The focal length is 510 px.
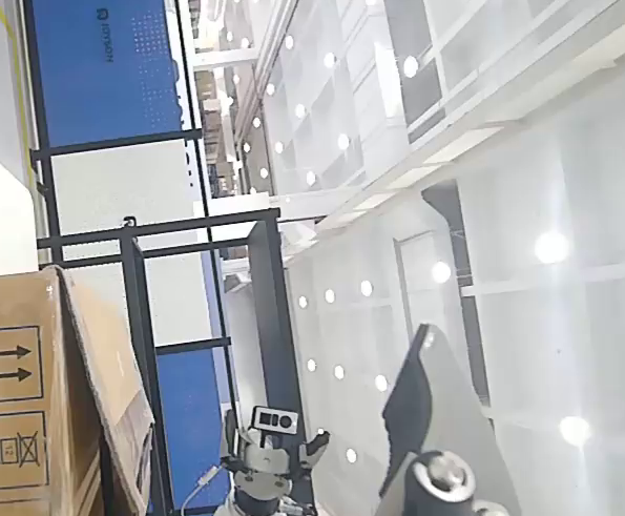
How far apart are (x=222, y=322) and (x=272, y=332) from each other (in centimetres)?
205.0

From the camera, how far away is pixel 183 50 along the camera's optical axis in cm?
328.0

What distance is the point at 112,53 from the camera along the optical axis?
312.4 cm

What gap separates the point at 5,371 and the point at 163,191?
3.159 metres

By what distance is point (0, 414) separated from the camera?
0.578ft

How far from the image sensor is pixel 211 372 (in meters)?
3.174

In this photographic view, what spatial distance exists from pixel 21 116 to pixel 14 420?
3.267m

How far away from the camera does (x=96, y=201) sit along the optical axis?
9.993 ft

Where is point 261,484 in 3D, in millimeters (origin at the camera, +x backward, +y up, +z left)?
(-621, -287, 59)

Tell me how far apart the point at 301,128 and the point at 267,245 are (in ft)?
20.486

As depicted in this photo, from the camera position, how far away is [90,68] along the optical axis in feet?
10.094

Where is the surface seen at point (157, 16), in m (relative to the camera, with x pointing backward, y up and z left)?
(-3.227, 1.567, 0.979)

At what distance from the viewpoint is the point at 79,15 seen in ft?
10.105

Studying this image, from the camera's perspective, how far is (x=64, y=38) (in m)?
3.043

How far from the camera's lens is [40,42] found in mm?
2998

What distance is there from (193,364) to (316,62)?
17.378 ft

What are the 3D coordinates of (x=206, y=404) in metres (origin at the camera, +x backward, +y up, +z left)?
(-3.150, -0.940, 0.659)
